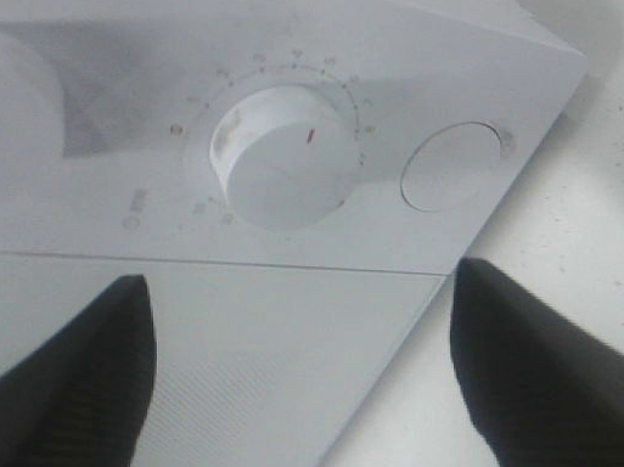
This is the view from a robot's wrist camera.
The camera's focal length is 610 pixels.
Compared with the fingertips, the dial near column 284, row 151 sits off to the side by 0.2 in left.
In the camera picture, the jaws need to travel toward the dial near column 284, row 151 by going up.
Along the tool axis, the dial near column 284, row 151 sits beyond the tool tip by 1.7 in.
